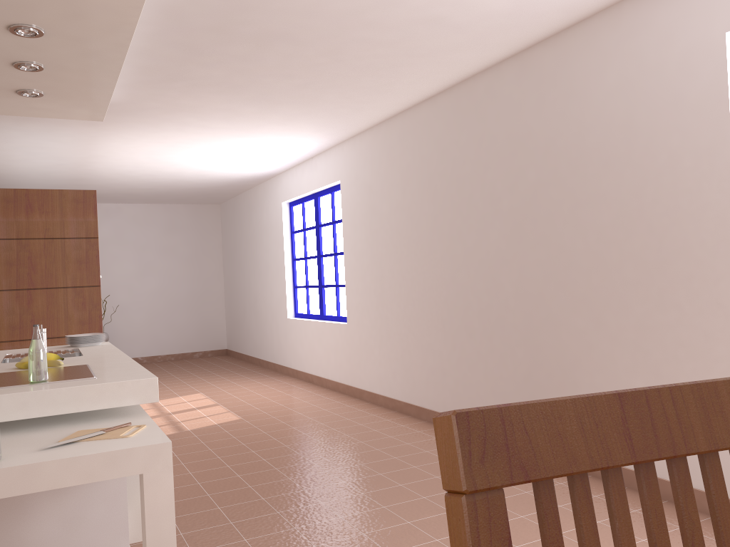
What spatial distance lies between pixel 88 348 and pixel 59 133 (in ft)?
7.46

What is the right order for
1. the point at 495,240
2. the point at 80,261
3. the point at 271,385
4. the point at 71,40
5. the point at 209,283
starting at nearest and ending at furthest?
the point at 71,40, the point at 495,240, the point at 80,261, the point at 271,385, the point at 209,283

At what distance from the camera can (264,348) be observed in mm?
8689

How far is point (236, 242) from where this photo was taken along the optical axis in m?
9.70

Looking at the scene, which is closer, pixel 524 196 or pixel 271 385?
pixel 524 196

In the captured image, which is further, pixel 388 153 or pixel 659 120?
pixel 388 153

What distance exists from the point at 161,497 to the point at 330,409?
359 cm

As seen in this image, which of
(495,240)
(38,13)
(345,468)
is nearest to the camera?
(38,13)

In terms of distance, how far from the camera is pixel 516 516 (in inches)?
117

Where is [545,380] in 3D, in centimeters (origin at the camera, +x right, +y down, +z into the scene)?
(109, 65, 381)

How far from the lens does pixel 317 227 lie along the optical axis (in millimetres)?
7082

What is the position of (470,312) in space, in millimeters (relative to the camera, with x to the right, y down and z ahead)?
(741, 274, 4457)

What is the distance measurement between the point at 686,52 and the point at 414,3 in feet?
4.23

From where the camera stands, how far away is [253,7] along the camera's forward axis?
307 cm

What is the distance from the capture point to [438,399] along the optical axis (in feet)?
16.0

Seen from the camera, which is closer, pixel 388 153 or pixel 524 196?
pixel 524 196

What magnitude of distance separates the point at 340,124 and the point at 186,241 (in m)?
5.48

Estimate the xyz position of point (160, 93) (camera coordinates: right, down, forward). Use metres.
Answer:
(-1.41, -1.24, 4.36)

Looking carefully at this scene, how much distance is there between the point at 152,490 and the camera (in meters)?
2.07

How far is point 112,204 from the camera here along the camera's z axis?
973 centimetres

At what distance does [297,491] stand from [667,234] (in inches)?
91.9

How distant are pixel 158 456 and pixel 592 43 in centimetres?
295

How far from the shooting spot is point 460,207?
14.8ft
